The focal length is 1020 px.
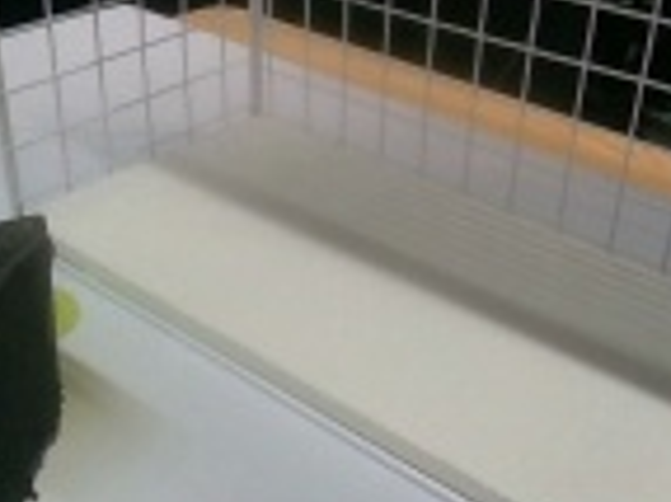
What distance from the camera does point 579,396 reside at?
36.0 centimetres

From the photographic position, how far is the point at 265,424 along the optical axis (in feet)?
1.196

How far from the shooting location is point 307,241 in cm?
44.5

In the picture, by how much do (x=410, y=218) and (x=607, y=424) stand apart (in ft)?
0.489

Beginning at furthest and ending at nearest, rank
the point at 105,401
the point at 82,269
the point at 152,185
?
the point at 152,185
the point at 82,269
the point at 105,401

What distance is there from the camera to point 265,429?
36.1cm

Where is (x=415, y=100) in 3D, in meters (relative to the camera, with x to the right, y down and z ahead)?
(0.046, -0.087, 0.588)

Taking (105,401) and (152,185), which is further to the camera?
(152,185)

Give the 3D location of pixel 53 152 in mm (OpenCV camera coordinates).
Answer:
(-149, -52, 542)

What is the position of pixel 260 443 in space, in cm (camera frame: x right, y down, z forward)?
(-2.6, 6.6, 35.5)

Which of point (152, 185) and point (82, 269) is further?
point (152, 185)

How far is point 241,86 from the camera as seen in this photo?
0.623 metres

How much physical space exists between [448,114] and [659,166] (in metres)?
0.119

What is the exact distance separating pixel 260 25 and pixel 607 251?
0.215 metres

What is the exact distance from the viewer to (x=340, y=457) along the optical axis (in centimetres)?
35.0

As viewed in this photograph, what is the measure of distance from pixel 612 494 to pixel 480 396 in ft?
0.194

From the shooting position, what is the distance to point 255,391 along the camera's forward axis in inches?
14.95

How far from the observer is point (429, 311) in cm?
40.1

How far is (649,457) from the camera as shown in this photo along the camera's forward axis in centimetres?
33.3

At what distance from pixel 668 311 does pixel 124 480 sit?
0.219 meters

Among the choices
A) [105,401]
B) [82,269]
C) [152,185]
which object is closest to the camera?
[105,401]

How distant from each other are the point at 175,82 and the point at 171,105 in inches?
1.59
